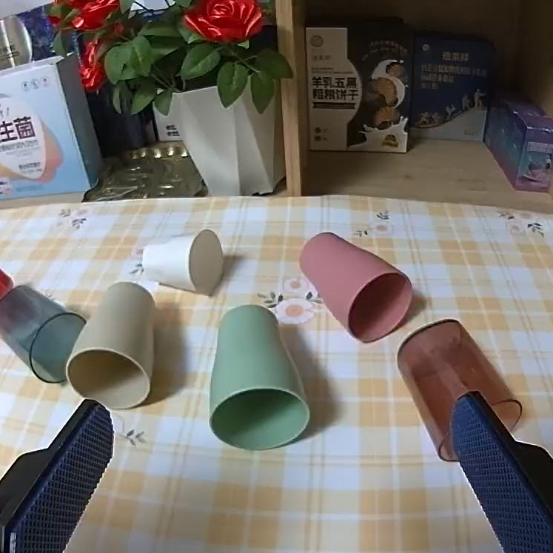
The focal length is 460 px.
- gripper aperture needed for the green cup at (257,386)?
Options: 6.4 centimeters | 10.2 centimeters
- 6.4 centimeters
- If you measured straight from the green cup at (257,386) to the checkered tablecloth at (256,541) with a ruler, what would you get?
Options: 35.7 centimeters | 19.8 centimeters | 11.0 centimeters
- 11.0 centimeters
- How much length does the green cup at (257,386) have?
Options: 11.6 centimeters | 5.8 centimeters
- 11.6 centimeters
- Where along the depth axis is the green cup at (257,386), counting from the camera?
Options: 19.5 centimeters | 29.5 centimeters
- 29.5 centimeters
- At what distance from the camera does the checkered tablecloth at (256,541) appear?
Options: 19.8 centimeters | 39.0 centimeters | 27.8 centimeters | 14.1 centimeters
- 27.8 centimeters
